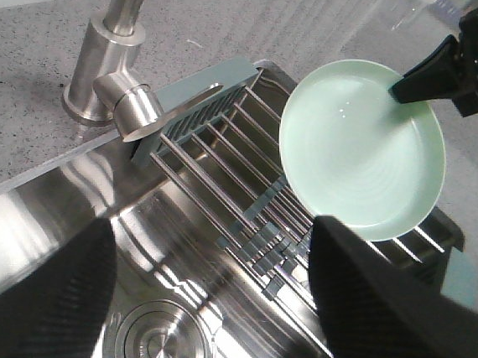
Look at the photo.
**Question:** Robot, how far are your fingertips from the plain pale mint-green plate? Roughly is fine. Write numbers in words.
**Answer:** three hundred fifty-two millimetres

